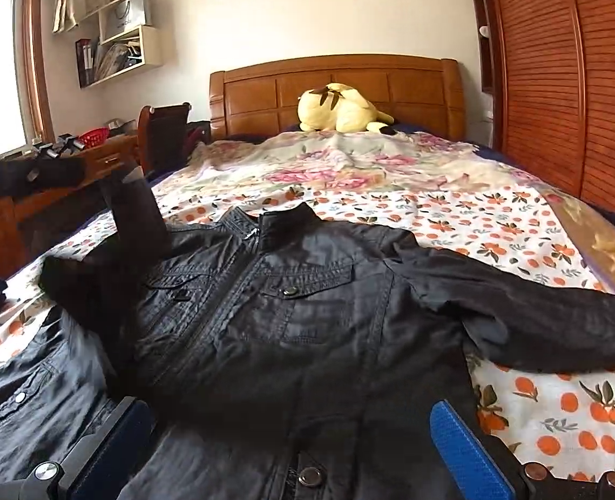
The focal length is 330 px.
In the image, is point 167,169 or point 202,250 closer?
point 202,250

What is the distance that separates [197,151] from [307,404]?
1536mm

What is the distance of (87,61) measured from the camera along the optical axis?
1.58 metres

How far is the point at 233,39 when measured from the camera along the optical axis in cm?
171.5

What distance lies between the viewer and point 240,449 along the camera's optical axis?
18.5cm

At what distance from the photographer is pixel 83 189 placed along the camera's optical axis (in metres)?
1.38

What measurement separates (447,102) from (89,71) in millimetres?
2206

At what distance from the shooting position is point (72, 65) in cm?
153.0

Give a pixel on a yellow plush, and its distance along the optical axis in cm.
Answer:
(340, 109), 152.9 cm

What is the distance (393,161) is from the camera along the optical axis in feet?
3.82

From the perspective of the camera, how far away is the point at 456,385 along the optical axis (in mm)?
222

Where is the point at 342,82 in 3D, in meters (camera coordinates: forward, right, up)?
(1.683, 0.198, 0.941)

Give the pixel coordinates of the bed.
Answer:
(589, 412)

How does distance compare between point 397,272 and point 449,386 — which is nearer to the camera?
point 449,386

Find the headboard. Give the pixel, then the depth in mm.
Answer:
(365,74), 1655 mm

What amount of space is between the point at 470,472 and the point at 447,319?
0.775ft

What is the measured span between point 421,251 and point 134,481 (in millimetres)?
372

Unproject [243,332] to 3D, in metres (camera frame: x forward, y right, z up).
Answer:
(0.320, -0.064, -0.082)

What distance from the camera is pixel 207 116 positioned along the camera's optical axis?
6.358ft

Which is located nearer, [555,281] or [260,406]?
[260,406]
